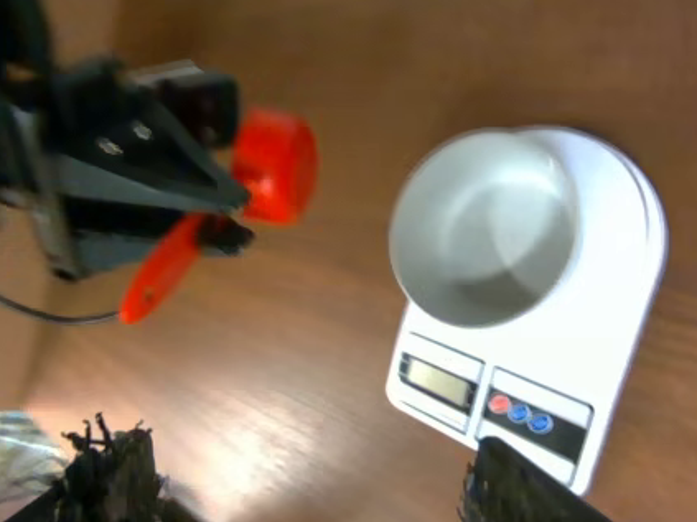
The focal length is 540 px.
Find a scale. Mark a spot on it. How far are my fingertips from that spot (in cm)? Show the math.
Where the fingertips would meet: pixel (317, 460), depth: about 9.5 cm
Scale: pixel (514, 379), depth: about 35.4 cm
Ahead = object depth - fingertip depth = 35.4 - 9.5 = 25.9 cm
Right of the fingertips: about 13.0 cm
Down from the fingertips: about 4.2 cm
Total distance = sqrt(ahead^2 + right^2 + down^2) = sqrt(25.9^2 + 13.0^2 + 4.2^2) = 29.3 cm
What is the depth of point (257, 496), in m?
0.521
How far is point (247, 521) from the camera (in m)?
0.523
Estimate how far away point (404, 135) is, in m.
0.472
